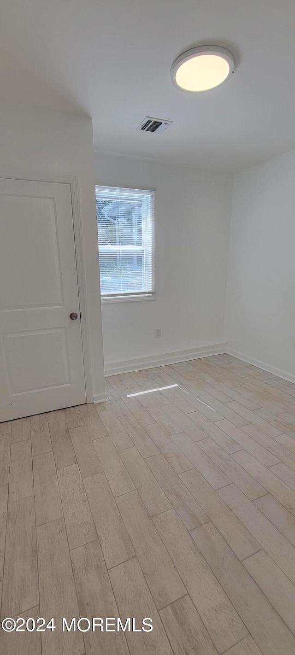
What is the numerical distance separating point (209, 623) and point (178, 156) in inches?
146

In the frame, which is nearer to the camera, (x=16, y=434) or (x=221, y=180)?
(x=16, y=434)

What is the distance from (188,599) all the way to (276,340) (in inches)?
112

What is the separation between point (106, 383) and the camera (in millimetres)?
3219

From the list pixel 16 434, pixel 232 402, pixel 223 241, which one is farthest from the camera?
pixel 223 241

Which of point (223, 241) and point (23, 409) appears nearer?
point (23, 409)

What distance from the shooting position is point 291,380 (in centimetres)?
323

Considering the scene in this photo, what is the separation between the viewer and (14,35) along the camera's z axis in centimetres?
140

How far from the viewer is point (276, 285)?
3.34 m

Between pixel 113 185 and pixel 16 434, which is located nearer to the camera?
pixel 16 434

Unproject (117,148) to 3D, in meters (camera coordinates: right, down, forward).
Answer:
(-0.32, -1.88, 2.86)

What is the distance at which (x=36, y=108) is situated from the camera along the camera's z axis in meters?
2.04

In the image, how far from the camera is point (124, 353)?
11.6 feet

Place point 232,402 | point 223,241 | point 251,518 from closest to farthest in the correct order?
1. point 251,518
2. point 232,402
3. point 223,241

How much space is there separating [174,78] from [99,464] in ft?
8.46

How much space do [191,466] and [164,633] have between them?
90 centimetres

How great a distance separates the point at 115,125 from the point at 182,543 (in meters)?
3.04

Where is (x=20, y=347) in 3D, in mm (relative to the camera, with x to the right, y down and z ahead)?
(-1089, 171, 2330)

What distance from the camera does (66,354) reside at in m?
2.52

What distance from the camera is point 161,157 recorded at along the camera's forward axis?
3129mm

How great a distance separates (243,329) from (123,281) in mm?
1864

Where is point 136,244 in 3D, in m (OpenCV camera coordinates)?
(-0.13, -1.00, 3.31)

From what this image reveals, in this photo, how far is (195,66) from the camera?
1628mm
